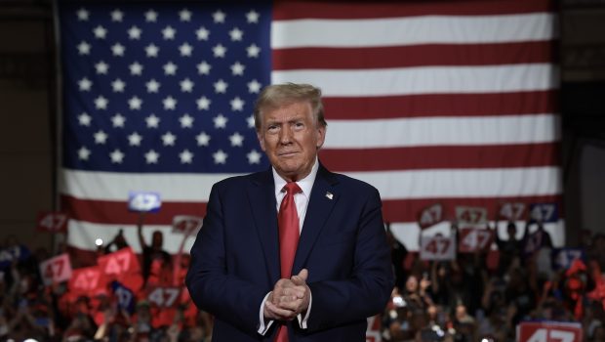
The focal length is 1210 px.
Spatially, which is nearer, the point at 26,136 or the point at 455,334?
the point at 455,334

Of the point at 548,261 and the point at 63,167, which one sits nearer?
the point at 548,261

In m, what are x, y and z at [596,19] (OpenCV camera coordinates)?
(4.06, -2.09, 16.67)

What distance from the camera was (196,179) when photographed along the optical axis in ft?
44.4

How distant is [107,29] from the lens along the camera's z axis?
44.7 feet

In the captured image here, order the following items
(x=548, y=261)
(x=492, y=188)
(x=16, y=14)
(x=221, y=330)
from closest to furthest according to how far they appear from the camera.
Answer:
1. (x=221, y=330)
2. (x=548, y=261)
3. (x=492, y=188)
4. (x=16, y=14)

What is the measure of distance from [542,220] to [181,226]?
138 inches

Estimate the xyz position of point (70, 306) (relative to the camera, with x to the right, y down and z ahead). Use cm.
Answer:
(-212, 124, 1107)

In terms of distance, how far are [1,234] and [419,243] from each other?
295 inches

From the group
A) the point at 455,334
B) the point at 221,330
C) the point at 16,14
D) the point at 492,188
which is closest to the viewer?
the point at 221,330

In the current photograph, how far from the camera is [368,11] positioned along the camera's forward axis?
13.5m

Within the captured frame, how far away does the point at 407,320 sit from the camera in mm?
9273

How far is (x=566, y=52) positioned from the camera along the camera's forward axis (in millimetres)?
16906

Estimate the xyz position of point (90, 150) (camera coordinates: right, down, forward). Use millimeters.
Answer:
(-2383, -225, 13578)

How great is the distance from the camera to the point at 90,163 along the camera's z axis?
13.6 meters

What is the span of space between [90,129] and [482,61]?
14.5 feet

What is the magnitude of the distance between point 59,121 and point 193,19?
1.94 metres

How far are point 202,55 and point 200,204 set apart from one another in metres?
1.70

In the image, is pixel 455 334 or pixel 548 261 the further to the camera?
pixel 548 261

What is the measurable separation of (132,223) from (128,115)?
1.22m

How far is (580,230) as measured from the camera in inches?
724

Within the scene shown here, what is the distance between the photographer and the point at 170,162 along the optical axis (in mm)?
13602

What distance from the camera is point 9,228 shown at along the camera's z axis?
1730cm
